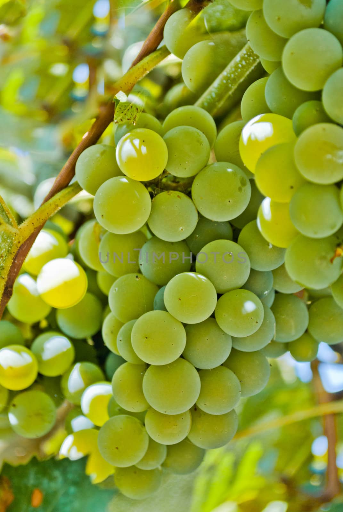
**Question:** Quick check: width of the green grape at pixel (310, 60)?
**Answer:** The green grape at pixel (310, 60) measures 1.6 centimetres across.

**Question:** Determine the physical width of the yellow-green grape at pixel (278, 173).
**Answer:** A grasp on the yellow-green grape at pixel (278, 173) requires a jaw opening of about 1.5 centimetres.

